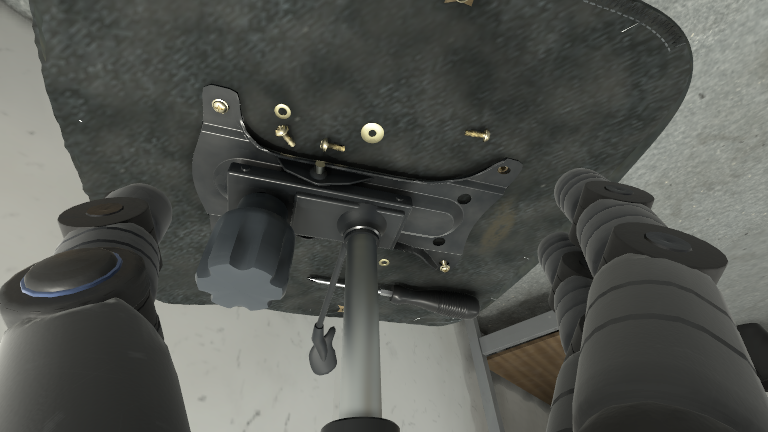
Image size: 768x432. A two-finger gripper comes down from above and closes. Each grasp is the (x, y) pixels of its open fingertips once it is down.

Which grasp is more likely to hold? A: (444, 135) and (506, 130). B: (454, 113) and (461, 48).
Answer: A

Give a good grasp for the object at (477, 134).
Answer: [[475, 156], [484, 104]]

